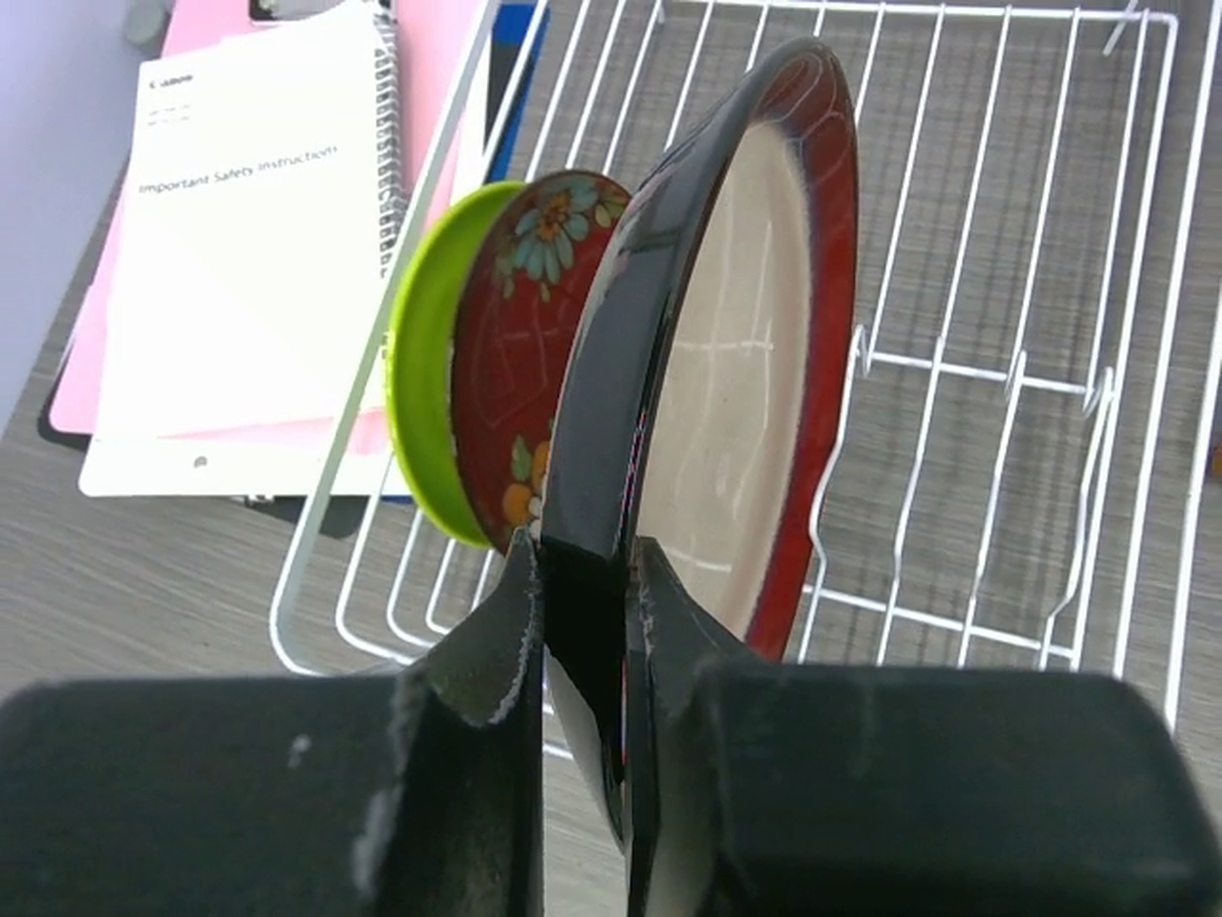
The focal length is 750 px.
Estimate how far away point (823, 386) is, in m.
0.268
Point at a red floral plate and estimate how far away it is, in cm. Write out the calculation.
Location: (541, 253)
Endpoints: (472, 507), (566, 170)
Size in the image = √((566 − 472)² + (507 − 170)²) = 350 px
Real size ≈ 12.9 cm
Distance from the camera = focal length × real size / size in the image = 750 × 12.9 / 350 = 27.6 cm
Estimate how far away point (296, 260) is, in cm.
41.7
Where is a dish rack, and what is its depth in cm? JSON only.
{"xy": [965, 526], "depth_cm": 33.4}
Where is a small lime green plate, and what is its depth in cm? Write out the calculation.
Location: (426, 304)
Endpoints: (431, 518), (461, 200)
Size in the image = √((461 − 431)² + (518 − 200)²) = 319 px
Real size ≈ 11.4 cm
Distance from the camera = focal length × real size / size in the image = 750 × 11.4 / 319 = 26.8 cm
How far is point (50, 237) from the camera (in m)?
0.477
